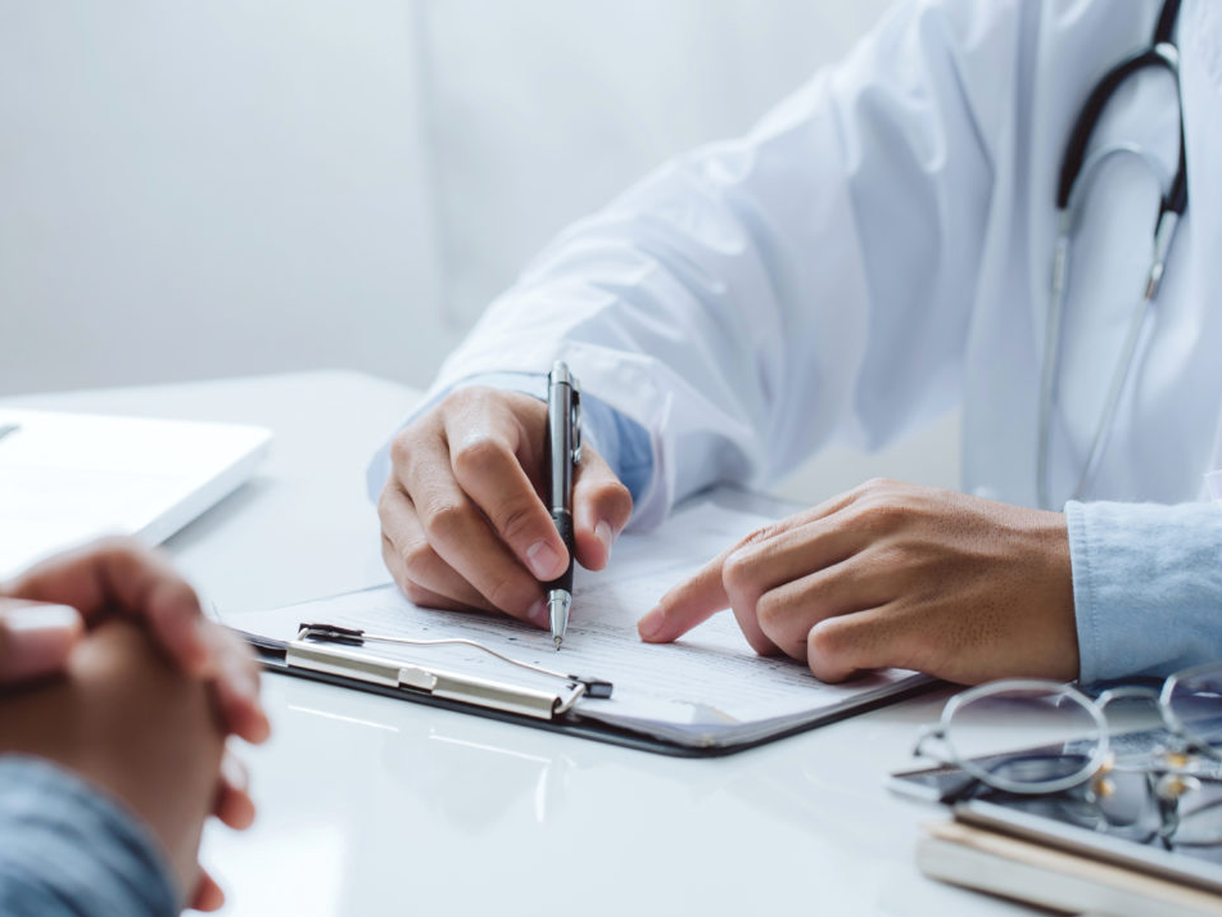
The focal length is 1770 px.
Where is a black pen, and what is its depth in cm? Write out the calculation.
Pixel: (561, 484)
Edges: (557, 647), (561, 361)
Span in pixels = sqrt((561 - 557)^2 + (647 - 361)^2) = 286 px
Real span ≈ 13.9 cm
Depth = focal length * real span / span in pixels = 1770 * 13.9 / 286 = 86.0 cm
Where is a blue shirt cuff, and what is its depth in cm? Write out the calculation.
Pixel: (1149, 587)
Edges: (1132, 504), (1164, 673)
Span in pixels = sqrt((1164 - 1132)^2 + (673 - 504)^2) = 172 px
Real span ≈ 7.1 cm
Depth = focal length * real span / span in pixels = 1770 * 7.1 / 172 = 73.1 cm
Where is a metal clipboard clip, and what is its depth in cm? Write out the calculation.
Pixel: (431, 680)
Edges: (286, 642), (610, 695)
Span in pixels = sqrt((610 - 286)^2 + (695 - 642)^2) = 328 px
Real span ≈ 13.4 cm
Depth = focal length * real span / span in pixels = 1770 * 13.4 / 328 = 72.3 cm
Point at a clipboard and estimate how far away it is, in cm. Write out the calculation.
Pixel: (524, 690)
Edges: (234, 628), (931, 685)
Span in pixels = sqrt((931 - 234)^2 + (685 - 628)^2) = 699 px
Real span ≈ 28.3 cm
Depth = focal length * real span / span in pixels = 1770 * 28.3 / 699 = 71.7 cm
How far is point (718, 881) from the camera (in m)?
0.596
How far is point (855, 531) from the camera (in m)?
0.754
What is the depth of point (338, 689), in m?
0.736
